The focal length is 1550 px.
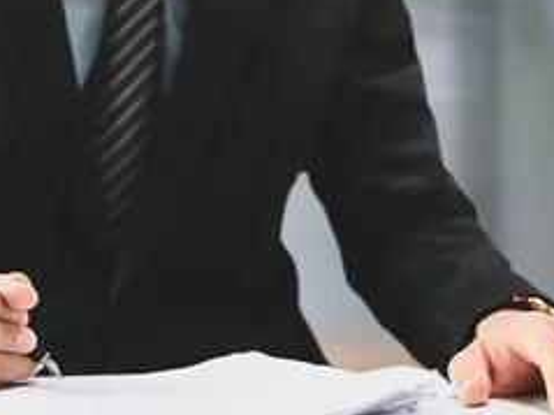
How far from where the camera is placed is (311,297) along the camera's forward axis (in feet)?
9.01

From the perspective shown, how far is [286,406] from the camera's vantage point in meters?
0.93

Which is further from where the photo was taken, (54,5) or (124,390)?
(54,5)

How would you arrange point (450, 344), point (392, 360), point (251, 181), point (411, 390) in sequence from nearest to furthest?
point (411, 390) < point (450, 344) < point (251, 181) < point (392, 360)

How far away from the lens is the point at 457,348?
132 cm

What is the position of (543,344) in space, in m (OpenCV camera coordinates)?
(0.19, 0.10, 1.09)

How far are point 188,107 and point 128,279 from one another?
18 centimetres

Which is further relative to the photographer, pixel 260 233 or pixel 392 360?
pixel 392 360

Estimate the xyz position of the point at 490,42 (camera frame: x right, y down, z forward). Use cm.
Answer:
(42, -32, 305)

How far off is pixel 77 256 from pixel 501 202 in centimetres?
166

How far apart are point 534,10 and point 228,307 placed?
5.52 feet

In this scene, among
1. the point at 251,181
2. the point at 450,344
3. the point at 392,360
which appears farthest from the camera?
the point at 392,360

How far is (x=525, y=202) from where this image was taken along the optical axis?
9.99 feet

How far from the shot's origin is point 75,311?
4.91ft

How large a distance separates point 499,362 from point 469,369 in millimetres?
26

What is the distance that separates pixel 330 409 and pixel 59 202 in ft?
2.11

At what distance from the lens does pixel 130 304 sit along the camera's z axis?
151cm

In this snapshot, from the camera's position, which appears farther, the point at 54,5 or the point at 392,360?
the point at 392,360

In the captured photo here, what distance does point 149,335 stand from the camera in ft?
5.01

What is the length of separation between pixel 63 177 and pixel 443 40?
5.47ft

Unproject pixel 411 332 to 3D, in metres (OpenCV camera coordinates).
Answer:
(0.13, 0.12, 1.46)

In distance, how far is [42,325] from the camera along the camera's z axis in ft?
4.88

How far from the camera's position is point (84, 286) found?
1.50 m
